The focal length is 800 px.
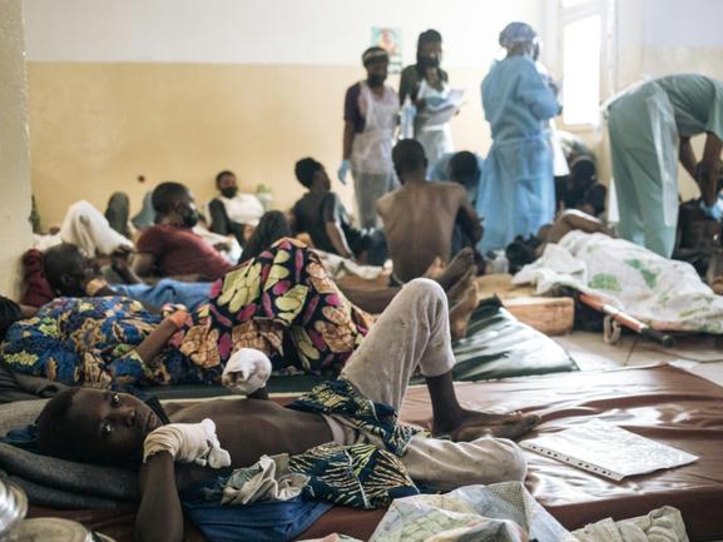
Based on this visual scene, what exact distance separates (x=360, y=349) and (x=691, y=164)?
4.28 m

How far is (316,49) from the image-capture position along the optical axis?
339 inches

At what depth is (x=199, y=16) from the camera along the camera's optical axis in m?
8.40

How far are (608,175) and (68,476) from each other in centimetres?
693

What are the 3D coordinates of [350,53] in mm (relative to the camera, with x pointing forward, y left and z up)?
(8653, 121, 2357)

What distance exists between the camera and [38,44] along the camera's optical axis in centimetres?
828

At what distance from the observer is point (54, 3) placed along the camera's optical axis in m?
8.19

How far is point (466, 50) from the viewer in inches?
349

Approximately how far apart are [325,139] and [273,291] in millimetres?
6042

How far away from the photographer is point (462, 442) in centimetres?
212

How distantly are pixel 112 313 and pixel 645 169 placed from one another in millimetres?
3847

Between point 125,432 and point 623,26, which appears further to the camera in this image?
point 623,26

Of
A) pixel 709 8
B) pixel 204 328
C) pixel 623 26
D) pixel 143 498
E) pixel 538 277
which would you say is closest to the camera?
pixel 143 498

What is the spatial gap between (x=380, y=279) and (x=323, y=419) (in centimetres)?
318

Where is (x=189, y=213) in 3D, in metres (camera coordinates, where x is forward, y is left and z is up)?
(4.18, 0.89, 0.30)

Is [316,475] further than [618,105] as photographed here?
No

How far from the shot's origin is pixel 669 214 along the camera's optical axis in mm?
5336

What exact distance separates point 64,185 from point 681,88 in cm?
609

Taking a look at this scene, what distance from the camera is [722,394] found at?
2591 millimetres

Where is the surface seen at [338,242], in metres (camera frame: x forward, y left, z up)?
(5.59, 0.16, 0.20)

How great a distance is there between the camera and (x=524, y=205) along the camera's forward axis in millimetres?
6042

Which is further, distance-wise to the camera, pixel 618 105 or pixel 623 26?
pixel 623 26

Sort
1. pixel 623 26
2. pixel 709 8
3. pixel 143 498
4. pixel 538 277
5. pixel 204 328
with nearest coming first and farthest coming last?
1. pixel 143 498
2. pixel 204 328
3. pixel 538 277
4. pixel 709 8
5. pixel 623 26
